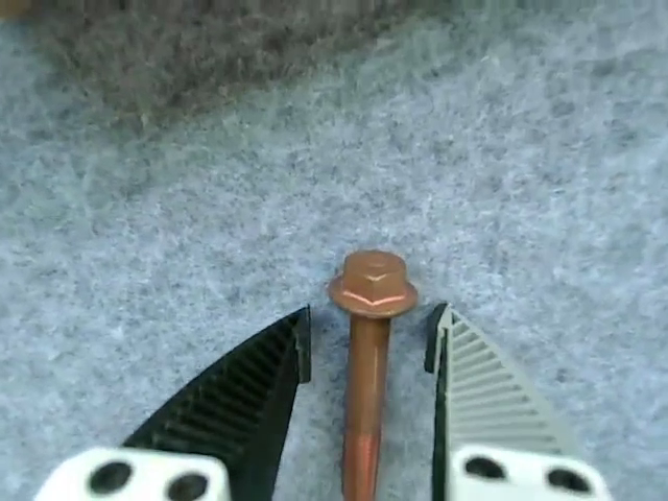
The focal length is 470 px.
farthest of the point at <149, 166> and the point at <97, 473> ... The point at <149, 166>.
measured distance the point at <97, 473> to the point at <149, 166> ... 61mm.
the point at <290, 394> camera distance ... 108mm.
